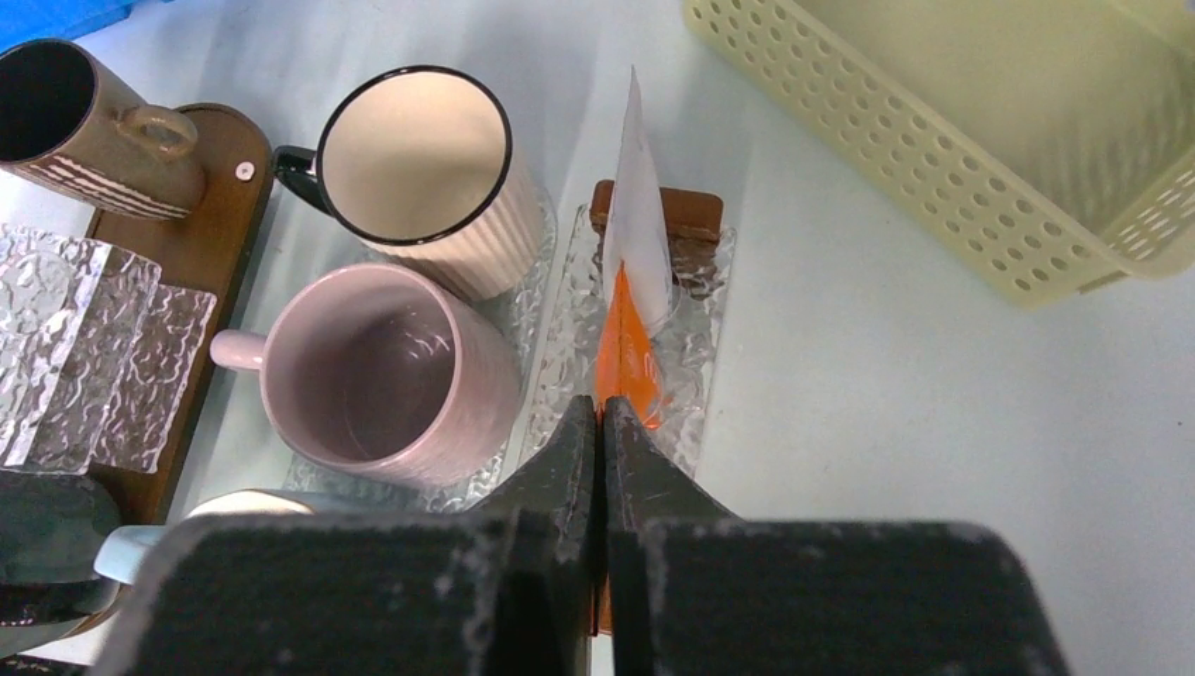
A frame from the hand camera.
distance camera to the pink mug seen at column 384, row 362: 0.32 metres.
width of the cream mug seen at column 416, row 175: 0.11 metres.
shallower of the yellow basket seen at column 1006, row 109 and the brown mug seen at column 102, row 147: The brown mug.
